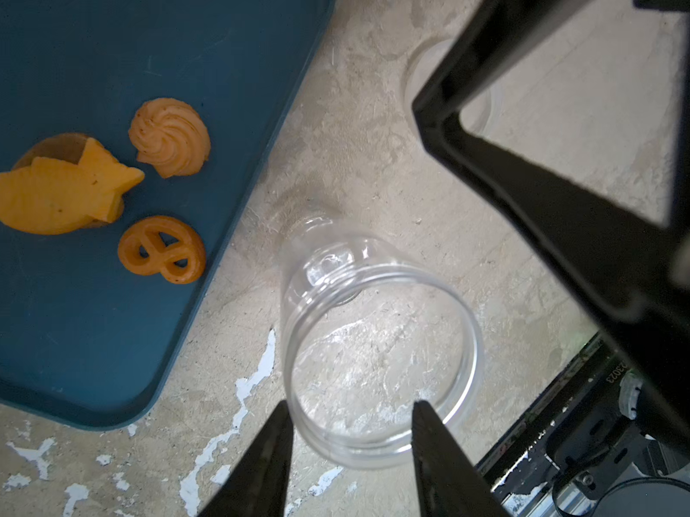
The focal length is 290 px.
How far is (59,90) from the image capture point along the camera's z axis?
0.543ft

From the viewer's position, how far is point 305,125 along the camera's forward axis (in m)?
0.187

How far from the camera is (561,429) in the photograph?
24.5 cm

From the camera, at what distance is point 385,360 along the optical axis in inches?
8.49

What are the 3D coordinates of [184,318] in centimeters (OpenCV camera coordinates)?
(-10.3, 3.6, 19.0)

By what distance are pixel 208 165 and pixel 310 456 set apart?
20.5 cm

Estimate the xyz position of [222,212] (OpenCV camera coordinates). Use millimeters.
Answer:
(-77, -27, 185)

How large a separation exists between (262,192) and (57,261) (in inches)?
4.95

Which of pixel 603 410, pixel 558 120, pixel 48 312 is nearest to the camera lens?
pixel 48 312

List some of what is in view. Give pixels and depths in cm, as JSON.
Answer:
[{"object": "jar", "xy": [380, 339], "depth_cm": 21.3}]

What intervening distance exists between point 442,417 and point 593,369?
14.0 cm

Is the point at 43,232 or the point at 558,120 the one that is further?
the point at 558,120

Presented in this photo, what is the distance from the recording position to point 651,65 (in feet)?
0.702

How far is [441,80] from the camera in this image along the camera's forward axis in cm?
6.0

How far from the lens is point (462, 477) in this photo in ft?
0.210

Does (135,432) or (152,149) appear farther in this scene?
(135,432)

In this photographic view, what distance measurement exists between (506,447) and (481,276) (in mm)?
144

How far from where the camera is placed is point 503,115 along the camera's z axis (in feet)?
0.668
